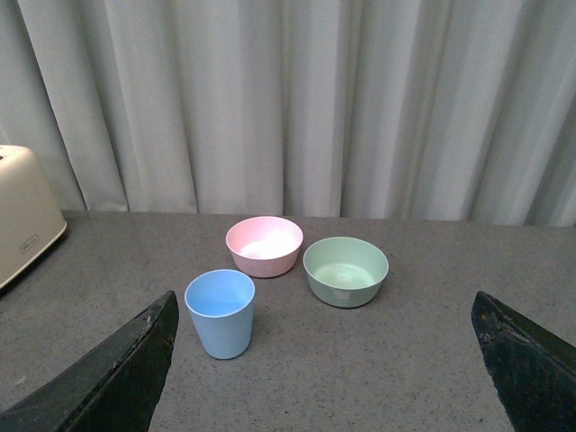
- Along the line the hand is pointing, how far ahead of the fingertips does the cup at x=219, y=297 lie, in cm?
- The cup at x=219, y=297 lies ahead of the gripper tips, along the gripper axis, by 25.9 cm.
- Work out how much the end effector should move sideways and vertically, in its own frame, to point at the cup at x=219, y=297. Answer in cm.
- To center the cup at x=219, y=297 on the tool axis, the gripper moves 9.5 cm left and 23.4 cm down.
